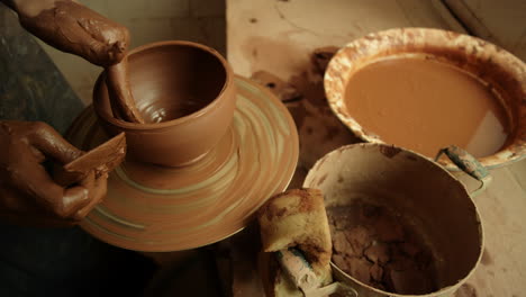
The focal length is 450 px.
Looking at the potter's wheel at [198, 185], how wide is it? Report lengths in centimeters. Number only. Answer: 27.9
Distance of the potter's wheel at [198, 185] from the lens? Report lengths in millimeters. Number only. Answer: 542
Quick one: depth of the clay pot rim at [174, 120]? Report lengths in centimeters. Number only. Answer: 48.1
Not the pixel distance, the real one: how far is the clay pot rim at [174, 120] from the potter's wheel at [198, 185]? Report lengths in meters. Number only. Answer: 0.097
